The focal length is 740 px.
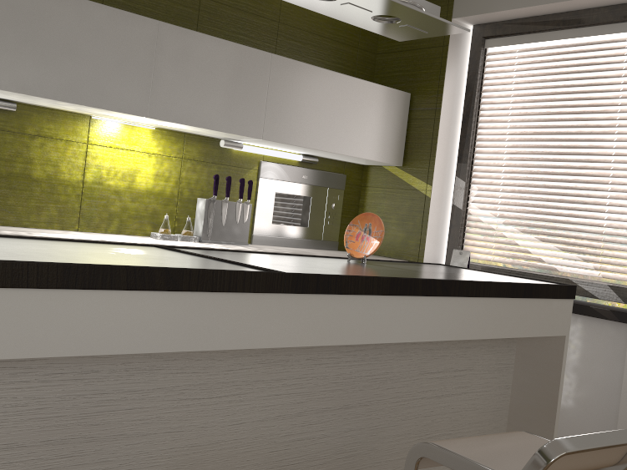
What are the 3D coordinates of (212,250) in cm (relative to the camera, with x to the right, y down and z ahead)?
(-34, 5, 250)

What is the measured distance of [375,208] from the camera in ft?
14.9

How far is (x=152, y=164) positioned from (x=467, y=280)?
180cm

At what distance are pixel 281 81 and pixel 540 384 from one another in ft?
6.18

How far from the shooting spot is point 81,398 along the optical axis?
178cm

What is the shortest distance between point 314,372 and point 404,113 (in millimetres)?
2408

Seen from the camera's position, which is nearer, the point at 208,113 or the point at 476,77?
the point at 208,113

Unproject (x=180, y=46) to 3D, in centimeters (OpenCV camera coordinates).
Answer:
(-60, -85, 331)

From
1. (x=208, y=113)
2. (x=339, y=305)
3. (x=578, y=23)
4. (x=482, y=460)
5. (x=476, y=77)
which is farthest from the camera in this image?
(x=476, y=77)

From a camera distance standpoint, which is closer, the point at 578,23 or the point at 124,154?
the point at 124,154

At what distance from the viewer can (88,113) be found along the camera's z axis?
3314 mm

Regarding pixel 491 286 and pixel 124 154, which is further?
pixel 124 154

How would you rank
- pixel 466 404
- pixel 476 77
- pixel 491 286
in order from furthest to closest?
pixel 476 77, pixel 466 404, pixel 491 286

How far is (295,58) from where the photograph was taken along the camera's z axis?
419cm

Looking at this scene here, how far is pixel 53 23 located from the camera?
2.91m

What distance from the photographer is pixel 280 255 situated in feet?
8.73

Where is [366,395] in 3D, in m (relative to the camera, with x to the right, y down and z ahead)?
(0.18, 0.53, 2.46)

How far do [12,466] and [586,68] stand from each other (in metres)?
12.6

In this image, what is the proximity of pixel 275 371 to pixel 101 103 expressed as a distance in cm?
153

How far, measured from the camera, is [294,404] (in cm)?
225

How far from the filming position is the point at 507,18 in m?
4.10

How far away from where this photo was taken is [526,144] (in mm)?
4039

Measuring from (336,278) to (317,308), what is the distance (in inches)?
3.8
